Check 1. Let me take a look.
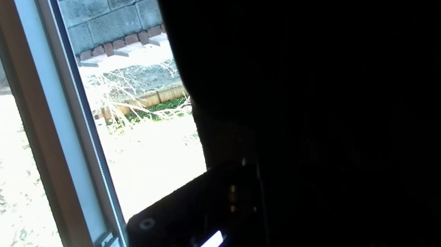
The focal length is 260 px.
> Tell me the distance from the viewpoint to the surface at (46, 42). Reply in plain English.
The depth of the surface at (46, 42) is 348 millimeters.
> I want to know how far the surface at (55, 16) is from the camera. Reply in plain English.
Measured from the camera, the surface at (55, 16) is 360 millimeters away.
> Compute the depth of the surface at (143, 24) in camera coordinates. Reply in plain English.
The surface at (143, 24) lies at roughly 1896 millimeters from the camera.
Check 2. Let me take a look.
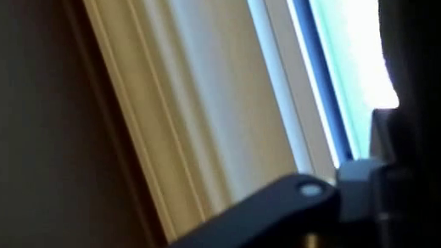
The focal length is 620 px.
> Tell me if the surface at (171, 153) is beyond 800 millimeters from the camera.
nope
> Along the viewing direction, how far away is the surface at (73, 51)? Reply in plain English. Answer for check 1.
Along the camera's viewing axis, the surface at (73, 51) is 375 millimeters out.
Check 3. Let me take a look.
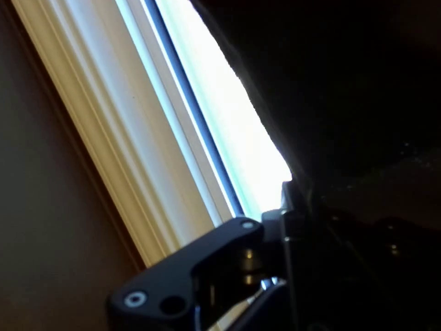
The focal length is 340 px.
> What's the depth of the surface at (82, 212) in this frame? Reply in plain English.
In camera coordinates, the surface at (82, 212) has a depth of 405 millimeters.
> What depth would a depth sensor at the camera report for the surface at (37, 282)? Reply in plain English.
The scene depth at the surface at (37, 282) is 357 millimeters.
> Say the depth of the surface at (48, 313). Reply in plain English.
From the viewpoint of this photo, the surface at (48, 313) is 359 millimeters away.
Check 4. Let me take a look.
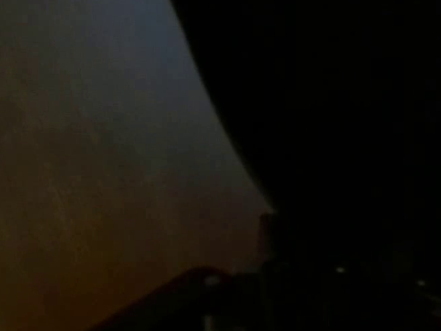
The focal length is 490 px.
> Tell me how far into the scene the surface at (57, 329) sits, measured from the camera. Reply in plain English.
In this image, the depth of the surface at (57, 329) is roughly 342 millimeters.
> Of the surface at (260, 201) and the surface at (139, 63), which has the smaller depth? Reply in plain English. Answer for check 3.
Out of the surface at (260, 201) and the surface at (139, 63), closest to the camera is the surface at (139, 63).
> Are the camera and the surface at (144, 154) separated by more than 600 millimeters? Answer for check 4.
nope
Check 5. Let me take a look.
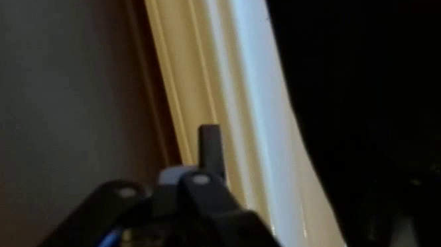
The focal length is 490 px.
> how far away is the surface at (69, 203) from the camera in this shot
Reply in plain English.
The distance between the lens and the surface at (69, 203) is 325 millimeters.
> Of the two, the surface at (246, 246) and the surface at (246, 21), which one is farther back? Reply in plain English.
Between the surface at (246, 21) and the surface at (246, 246), the one that lies farther from the camera is the surface at (246, 21).
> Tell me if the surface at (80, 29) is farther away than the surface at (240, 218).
yep
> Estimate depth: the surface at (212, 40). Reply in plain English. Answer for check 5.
The surface at (212, 40) is at a depth of 306 millimeters.
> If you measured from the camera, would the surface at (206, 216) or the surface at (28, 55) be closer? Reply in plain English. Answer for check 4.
Weighing the surface at (206, 216) against the surface at (28, 55) for camera distance, the nearer is the surface at (28, 55).
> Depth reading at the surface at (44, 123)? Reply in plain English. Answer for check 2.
From the lens, the surface at (44, 123) is about 416 millimeters away.
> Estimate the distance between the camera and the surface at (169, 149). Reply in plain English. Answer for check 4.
The surface at (169, 149) lies at roughly 345 millimeters from the camera.
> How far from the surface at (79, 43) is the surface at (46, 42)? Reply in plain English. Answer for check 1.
The vector from the surface at (46, 42) to the surface at (79, 43) has a length of 1960 millimeters.
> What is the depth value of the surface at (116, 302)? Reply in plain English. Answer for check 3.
The scene depth at the surface at (116, 302) is 85 millimeters.
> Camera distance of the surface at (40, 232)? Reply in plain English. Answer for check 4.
The z-distance from the camera to the surface at (40, 232) is 314 millimeters.
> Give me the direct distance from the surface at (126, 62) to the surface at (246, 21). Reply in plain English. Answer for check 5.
Measured point to point, the surface at (126, 62) and the surface at (246, 21) are 97 millimeters apart.
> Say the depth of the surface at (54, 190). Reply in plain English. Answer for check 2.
Measured from the camera, the surface at (54, 190) is 418 millimeters away.
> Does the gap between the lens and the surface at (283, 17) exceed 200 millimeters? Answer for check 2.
yep
